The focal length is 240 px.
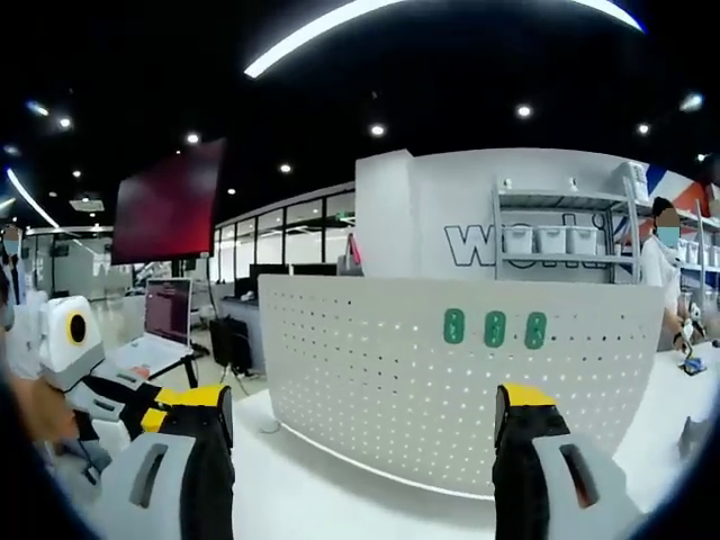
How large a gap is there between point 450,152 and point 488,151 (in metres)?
0.49

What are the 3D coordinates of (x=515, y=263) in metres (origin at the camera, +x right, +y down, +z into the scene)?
(1.624, -0.157, 2.168)

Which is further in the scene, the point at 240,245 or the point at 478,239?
the point at 240,245

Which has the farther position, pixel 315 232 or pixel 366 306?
pixel 315 232

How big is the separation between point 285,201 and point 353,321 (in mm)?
4875

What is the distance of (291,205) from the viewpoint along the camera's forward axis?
4.58m

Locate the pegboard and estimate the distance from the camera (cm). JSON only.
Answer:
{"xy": [372, 370], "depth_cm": 33.8}

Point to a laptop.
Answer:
(158, 326)

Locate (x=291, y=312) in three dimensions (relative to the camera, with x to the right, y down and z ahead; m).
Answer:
(-0.132, 0.062, 0.424)

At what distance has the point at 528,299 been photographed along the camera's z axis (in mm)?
224

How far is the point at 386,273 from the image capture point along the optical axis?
8.914 feet

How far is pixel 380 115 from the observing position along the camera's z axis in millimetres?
2484

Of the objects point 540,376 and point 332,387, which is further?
point 332,387

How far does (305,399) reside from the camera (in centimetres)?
42.5

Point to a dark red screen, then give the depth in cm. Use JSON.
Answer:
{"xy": [168, 203], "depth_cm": 52.1}

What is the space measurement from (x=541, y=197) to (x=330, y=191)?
333.3 cm

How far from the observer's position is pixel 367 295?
1.103 ft

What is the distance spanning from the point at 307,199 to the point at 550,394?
15.233 feet

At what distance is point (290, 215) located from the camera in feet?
15.06

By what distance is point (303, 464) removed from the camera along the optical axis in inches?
14.09
